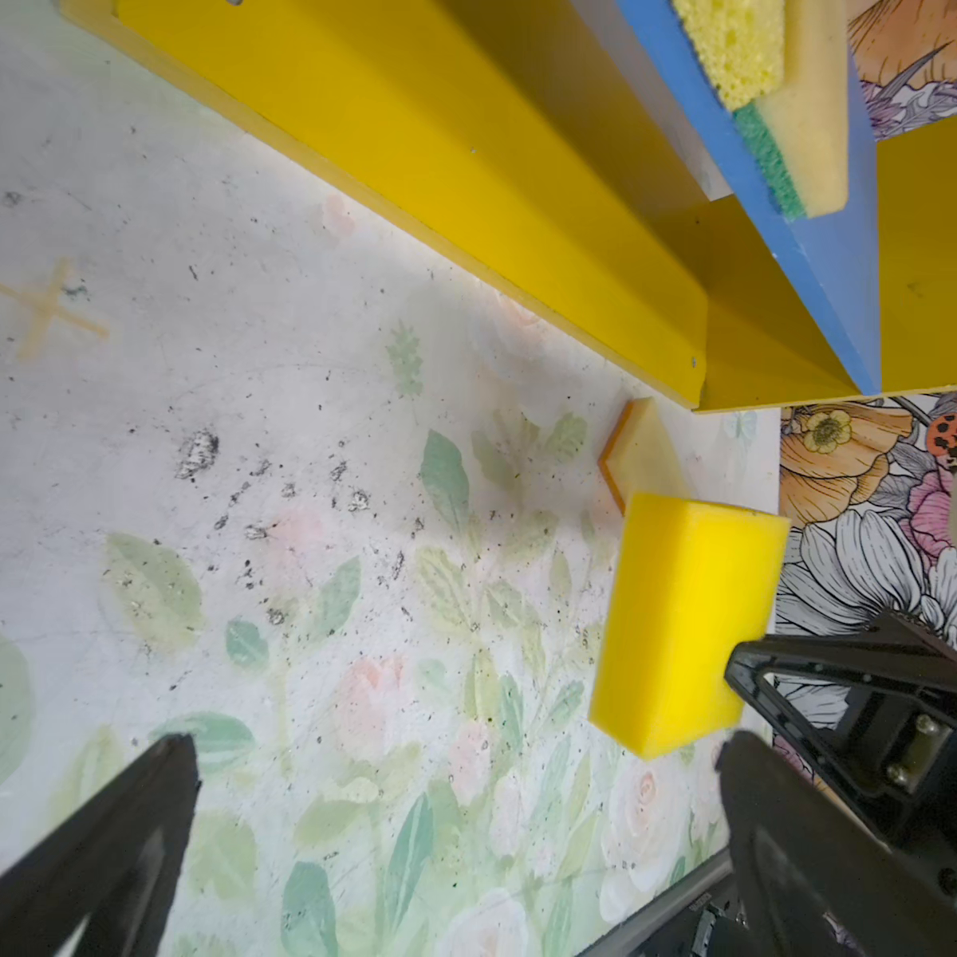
What three-part shift, in the hand's frame, reaches the bright yellow sponge seen at column 732, row 51 in cm? right: 7.9 cm / up: 11.6 cm / forward: 12.2 cm
